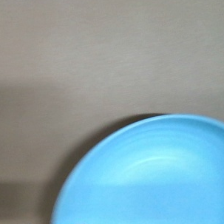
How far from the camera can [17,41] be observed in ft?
0.728

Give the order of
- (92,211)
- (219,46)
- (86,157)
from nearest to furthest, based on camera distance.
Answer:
(86,157)
(92,211)
(219,46)

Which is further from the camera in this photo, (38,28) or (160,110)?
(160,110)

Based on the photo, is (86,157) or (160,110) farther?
(160,110)

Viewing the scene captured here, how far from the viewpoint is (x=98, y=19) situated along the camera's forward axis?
0.775 ft

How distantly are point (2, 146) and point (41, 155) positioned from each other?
0.033m

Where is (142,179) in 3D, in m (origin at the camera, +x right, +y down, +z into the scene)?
(0.026, 0.059, 0.252)

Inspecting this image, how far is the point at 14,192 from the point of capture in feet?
0.754

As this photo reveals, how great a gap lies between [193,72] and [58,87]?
0.382 feet

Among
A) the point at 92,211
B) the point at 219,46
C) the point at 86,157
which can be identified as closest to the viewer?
the point at 86,157

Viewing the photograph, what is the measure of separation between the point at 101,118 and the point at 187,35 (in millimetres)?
100

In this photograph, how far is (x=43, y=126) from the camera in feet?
0.759

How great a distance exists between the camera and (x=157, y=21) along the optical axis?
0.248 meters

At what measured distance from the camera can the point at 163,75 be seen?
0.253 metres

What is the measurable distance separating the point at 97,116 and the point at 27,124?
0.059 meters

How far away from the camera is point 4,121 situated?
224 millimetres

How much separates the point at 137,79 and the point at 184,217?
0.436 feet

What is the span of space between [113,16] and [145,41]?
3.3cm

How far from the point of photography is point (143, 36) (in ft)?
0.807

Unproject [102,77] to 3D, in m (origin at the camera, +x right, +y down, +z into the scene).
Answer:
(-0.008, -0.028, 0.240)

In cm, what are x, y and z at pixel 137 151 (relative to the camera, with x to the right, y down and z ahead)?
(2.1, 3.4, 24.7)

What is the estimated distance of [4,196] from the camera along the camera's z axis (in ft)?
0.749

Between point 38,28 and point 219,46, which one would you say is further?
point 219,46
